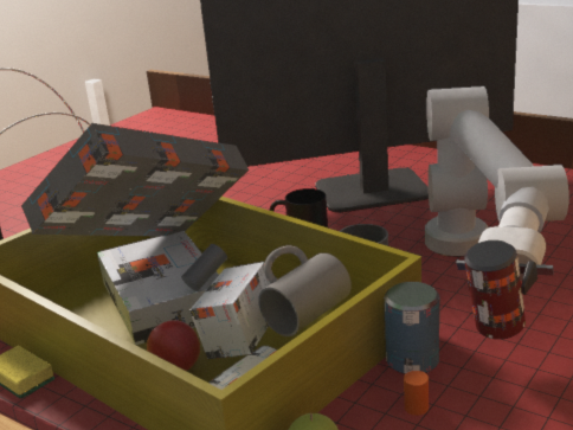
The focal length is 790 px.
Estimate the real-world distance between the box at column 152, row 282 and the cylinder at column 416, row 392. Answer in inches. 18.6 inches
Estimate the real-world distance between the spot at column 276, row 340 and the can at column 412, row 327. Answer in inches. 9.1 inches
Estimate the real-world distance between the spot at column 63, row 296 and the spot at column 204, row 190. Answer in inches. 12.0 inches
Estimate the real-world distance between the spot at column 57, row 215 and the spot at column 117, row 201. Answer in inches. 3.7 inches
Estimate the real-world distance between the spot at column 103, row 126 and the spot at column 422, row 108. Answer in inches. 28.5 inches
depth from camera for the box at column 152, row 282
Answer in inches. 48.9 inches
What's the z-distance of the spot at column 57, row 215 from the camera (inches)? 45.8 inches
